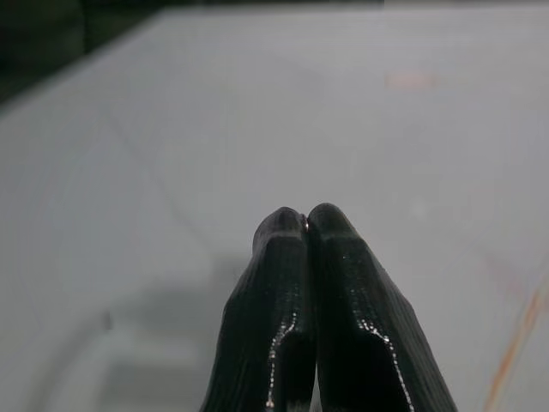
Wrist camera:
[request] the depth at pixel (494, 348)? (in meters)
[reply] 0.119
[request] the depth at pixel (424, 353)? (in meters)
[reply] 0.061
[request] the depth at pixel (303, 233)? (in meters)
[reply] 0.083
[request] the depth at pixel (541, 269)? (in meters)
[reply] 0.144
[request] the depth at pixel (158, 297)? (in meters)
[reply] 0.140
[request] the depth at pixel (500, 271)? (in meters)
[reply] 0.144
